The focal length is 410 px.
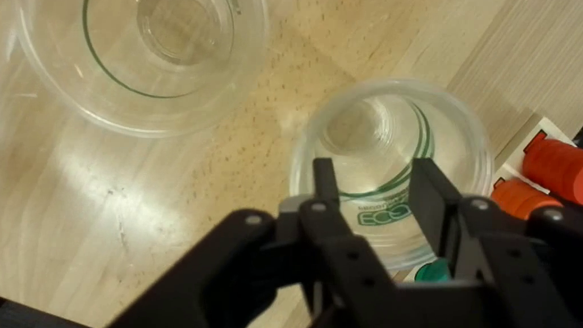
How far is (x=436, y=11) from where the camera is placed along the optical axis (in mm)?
286

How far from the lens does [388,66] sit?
11.56 inches

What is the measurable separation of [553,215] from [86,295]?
0.319 metres

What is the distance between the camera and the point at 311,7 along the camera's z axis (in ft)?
0.902

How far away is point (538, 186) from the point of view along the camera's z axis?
0.315 meters

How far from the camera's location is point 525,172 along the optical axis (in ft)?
1.043

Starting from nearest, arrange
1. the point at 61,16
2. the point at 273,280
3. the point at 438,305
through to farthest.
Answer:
the point at 438,305 < the point at 273,280 < the point at 61,16

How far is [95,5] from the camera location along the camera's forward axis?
0.260 meters

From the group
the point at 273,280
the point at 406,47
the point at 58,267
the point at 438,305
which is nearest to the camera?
the point at 438,305

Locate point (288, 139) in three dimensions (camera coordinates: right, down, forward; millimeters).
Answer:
(-2, -18, 302)

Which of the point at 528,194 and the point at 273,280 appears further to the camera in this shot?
the point at 528,194

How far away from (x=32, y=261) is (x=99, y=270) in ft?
0.146

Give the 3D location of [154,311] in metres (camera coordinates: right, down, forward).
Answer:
(-0.028, 0.030, 0.087)

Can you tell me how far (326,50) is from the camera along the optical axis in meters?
0.285

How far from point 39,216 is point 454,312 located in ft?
0.975

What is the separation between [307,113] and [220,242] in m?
0.197

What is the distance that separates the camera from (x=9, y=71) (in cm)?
26.6

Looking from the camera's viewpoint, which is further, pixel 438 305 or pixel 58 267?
pixel 58 267

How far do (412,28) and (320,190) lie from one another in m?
0.192

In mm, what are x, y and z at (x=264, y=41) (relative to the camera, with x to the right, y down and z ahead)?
(-18, -82, 278)

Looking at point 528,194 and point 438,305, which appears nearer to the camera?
point 438,305

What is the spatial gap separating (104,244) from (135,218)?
31 millimetres

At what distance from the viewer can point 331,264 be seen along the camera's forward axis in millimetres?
94
